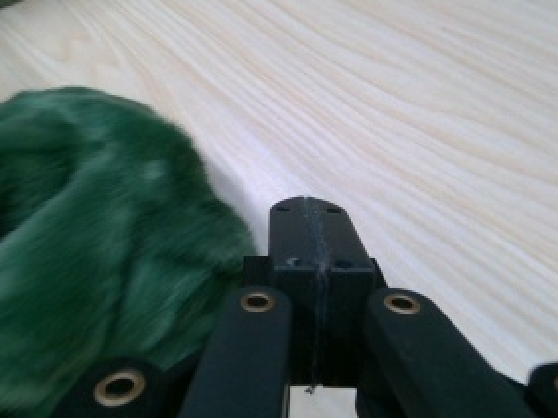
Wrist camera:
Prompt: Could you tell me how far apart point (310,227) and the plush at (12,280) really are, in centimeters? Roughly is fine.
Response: 8cm

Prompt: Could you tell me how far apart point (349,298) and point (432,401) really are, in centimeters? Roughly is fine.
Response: 3cm

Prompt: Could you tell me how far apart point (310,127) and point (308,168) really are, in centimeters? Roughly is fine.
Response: 3cm

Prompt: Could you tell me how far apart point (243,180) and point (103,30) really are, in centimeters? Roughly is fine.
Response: 16cm

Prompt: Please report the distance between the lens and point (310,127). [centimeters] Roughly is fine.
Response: 22cm

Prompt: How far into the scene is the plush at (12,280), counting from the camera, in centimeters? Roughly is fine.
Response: 11cm

